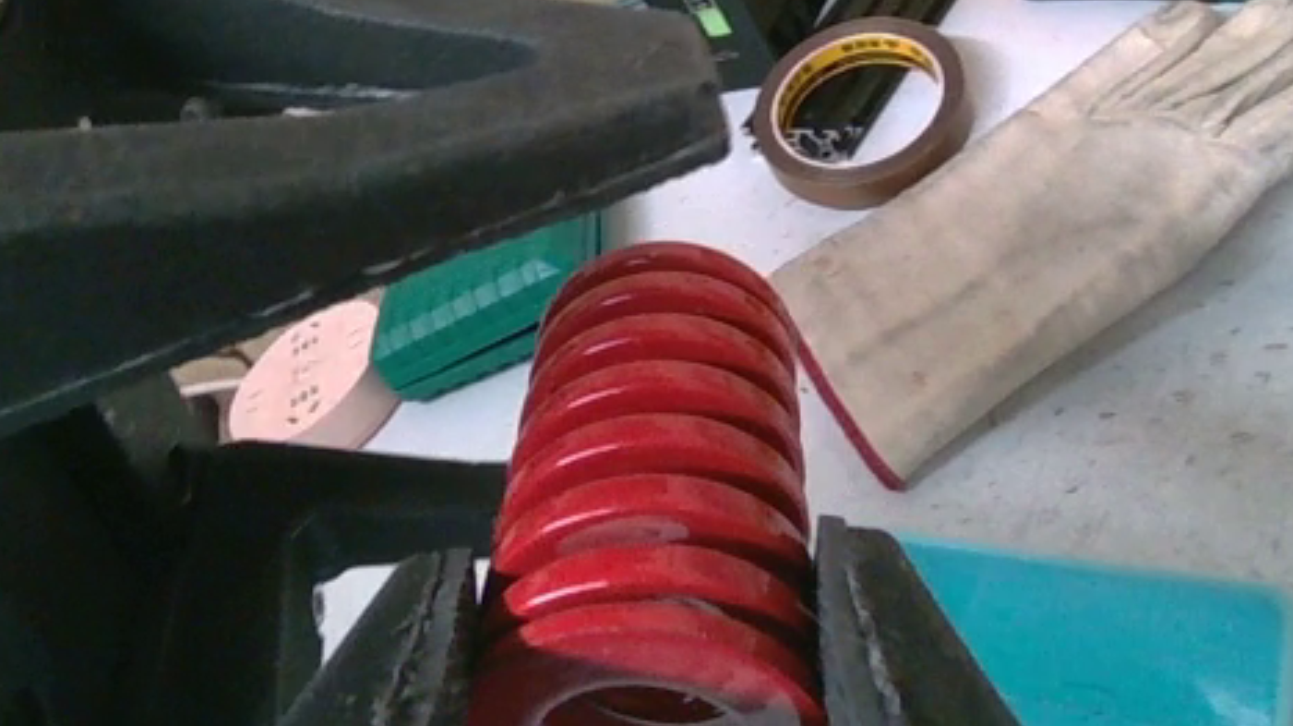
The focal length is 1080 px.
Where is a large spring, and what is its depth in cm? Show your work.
Pixel: (693, 477)
Endpoints: (493, 554), (808, 530)
Size in pixels = √((808 - 493)² + (554 - 530)²) = 316 px
Real size ≈ 2.7 cm
Depth = focal length × real size / size in pixels = 1080 × 2.7 / 316 = 9.2 cm
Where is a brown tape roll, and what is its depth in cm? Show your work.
Pixel: (873, 40)
Endpoints: (774, 169), (954, 49)
Size in pixels = √((954 - 774)² + (169 - 49)²) = 216 px
Real size ≈ 9.7 cm
Depth = focal length × real size / size in pixels = 1080 × 9.7 / 216 = 48.5 cm
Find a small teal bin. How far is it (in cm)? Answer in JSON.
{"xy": [1155, 683], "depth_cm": 26.3}
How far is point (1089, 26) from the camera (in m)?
0.50
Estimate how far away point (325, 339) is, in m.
0.58
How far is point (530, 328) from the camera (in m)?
0.51
